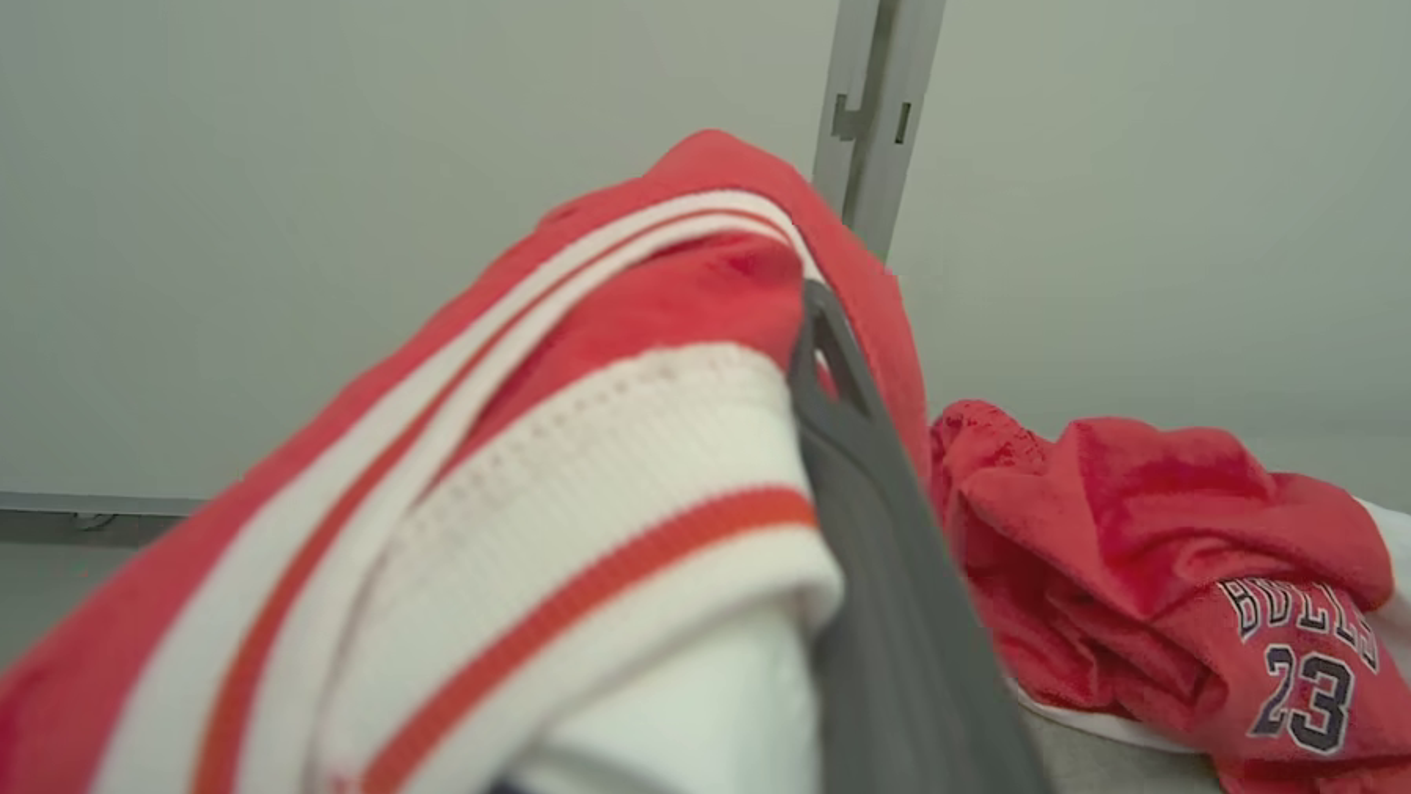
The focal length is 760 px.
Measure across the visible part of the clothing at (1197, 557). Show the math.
Actual span ≈ 12.5 cm
Endpoints: (1175, 746), (1213, 431)
Span in pixels = √((1213 - 1175)² + (746 - 431)²) = 317 px
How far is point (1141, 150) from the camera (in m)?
0.694
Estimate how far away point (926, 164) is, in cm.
67.8
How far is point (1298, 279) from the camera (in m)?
0.771
